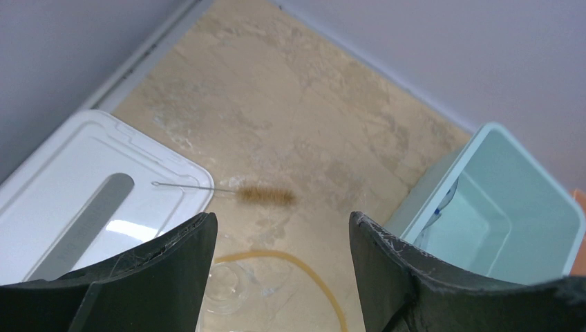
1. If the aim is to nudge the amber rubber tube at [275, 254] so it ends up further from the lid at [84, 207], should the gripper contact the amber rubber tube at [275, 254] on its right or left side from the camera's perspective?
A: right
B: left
B
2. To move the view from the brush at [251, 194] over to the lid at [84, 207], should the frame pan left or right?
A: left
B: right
A
